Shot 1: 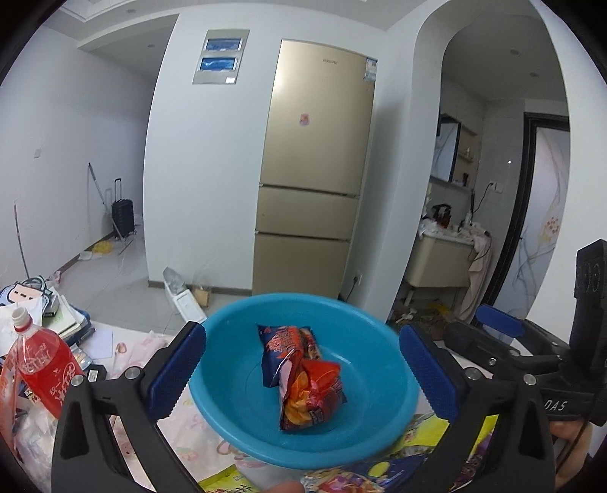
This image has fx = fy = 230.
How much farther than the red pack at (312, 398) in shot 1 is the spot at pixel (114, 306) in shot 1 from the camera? about 111cm
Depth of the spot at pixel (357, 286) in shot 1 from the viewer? about 174cm
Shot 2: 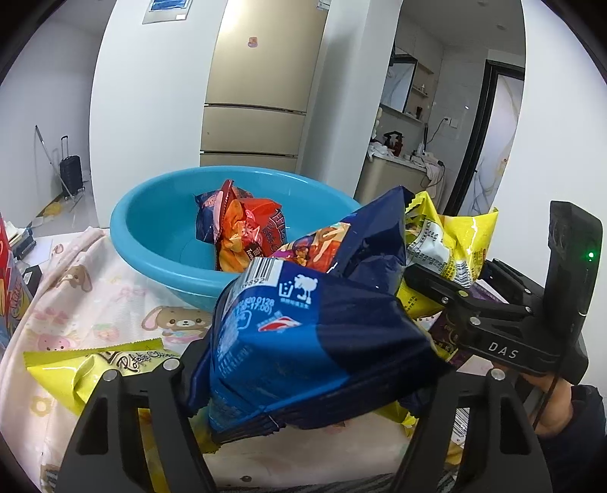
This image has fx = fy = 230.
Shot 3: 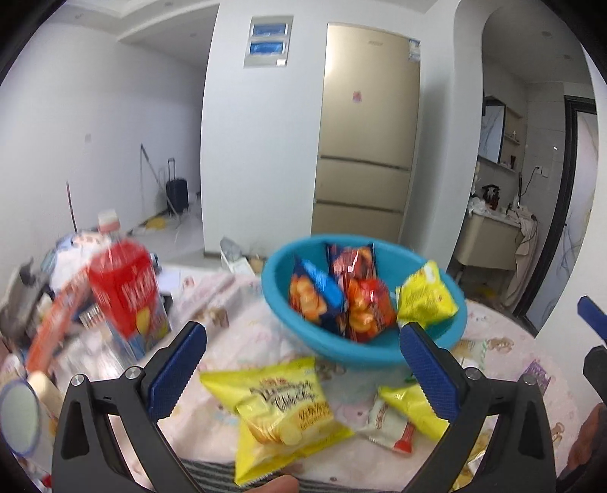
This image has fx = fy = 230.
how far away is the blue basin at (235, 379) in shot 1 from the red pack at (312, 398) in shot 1 about 16cm
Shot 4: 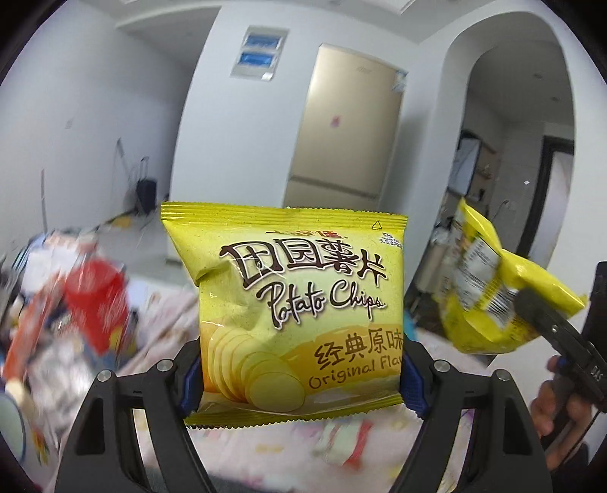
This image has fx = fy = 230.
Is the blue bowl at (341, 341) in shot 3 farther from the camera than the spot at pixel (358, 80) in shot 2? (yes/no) no
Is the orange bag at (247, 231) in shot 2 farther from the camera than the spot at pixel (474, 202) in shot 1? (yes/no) no
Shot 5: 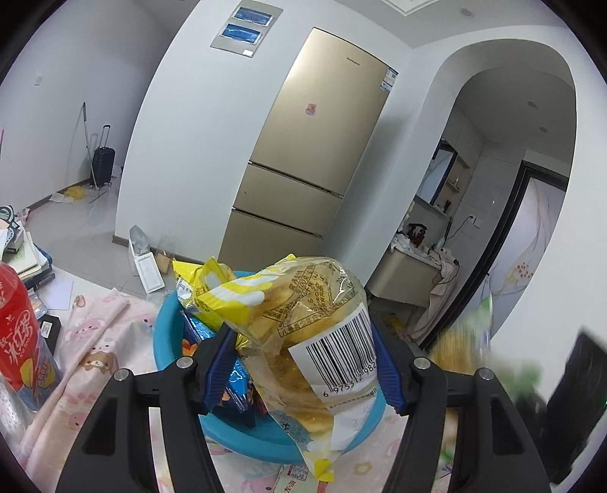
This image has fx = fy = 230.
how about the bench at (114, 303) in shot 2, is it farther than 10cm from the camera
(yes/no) yes
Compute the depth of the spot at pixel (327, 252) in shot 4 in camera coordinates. about 9cm
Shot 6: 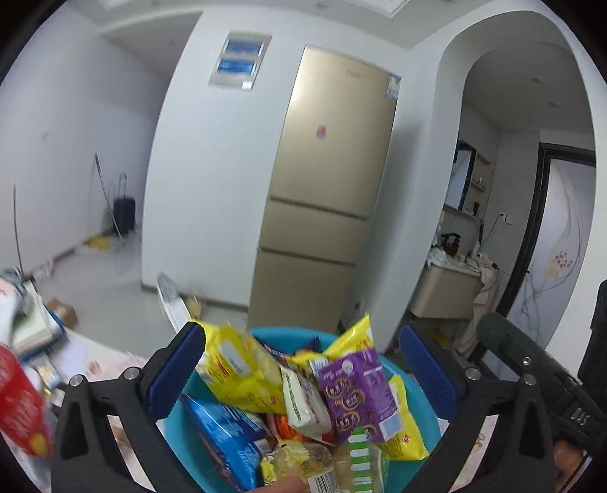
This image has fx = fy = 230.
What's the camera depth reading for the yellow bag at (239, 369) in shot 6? about 21cm
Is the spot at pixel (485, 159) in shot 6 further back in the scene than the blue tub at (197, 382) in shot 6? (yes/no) yes
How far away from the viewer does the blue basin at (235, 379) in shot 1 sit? about 35cm
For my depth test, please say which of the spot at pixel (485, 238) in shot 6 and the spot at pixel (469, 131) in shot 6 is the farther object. the spot at pixel (485, 238) in shot 6
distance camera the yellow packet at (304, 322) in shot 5 about 9cm
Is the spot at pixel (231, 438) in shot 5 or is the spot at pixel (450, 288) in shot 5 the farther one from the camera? the spot at pixel (450, 288) in shot 5
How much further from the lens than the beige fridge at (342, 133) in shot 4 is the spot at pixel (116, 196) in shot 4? about 112cm
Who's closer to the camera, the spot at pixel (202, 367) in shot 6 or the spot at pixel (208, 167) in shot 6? the spot at pixel (202, 367) in shot 6
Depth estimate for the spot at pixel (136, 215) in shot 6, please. about 284cm
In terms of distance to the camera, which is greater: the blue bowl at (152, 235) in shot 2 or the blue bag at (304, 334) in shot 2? the blue bowl
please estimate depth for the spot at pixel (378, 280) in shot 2 about 9cm
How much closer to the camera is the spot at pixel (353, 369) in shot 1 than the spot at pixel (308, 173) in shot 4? 79cm
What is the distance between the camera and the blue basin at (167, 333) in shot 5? about 23cm
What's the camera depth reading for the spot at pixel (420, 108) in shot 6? about 114cm
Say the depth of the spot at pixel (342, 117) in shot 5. about 102cm
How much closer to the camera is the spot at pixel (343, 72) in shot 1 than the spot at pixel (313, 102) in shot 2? 57cm
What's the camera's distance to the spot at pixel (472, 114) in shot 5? about 149cm
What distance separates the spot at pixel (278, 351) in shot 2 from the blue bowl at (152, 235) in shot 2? about 31cm
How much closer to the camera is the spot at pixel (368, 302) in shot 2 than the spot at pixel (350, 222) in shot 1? 119cm
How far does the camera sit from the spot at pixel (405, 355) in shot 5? about 8cm
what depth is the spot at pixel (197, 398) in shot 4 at about 7cm
